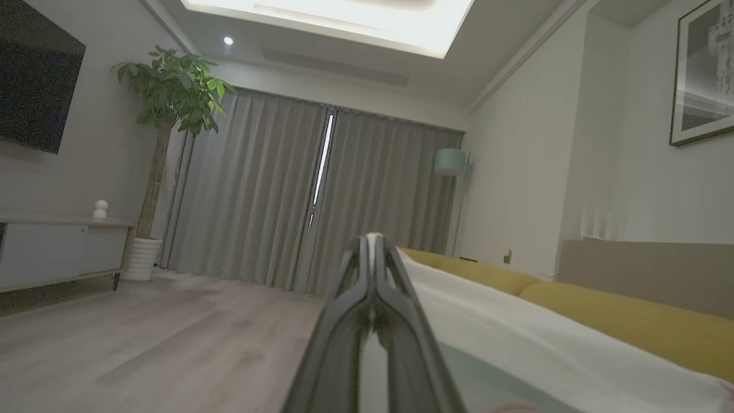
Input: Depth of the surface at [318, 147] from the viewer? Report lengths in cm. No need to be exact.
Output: I'd estimate 363 centimeters.
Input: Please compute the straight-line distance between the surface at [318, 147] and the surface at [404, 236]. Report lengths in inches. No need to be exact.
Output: I get 53 inches.
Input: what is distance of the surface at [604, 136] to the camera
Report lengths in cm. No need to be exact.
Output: 174 centimeters or so.
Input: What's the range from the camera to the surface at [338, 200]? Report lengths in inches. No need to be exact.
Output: The camera is 141 inches from the surface at [338, 200].
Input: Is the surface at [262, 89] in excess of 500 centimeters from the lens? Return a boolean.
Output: false
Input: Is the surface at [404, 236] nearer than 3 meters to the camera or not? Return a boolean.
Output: false
